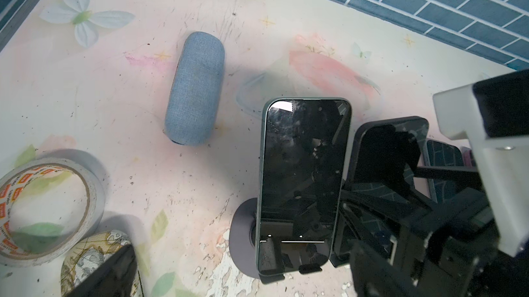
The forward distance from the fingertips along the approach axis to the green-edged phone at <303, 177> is 8 cm.
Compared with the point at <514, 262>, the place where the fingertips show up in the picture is higher.
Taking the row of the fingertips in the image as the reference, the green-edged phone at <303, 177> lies above it.
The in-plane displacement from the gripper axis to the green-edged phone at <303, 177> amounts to 5 cm right and 2 cm down.
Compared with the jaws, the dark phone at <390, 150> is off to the right.
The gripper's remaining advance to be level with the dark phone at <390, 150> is 10 cm.
